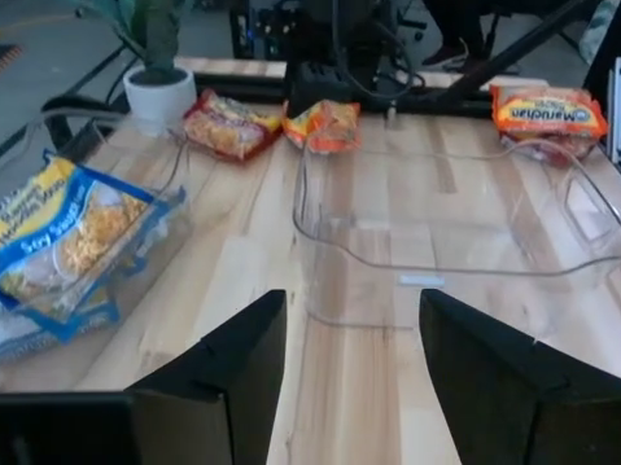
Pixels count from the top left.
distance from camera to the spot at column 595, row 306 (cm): 41
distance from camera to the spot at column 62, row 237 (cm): 33
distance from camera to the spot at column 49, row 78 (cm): 268
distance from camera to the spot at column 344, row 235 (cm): 48
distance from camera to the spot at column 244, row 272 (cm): 43
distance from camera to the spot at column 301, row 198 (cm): 53
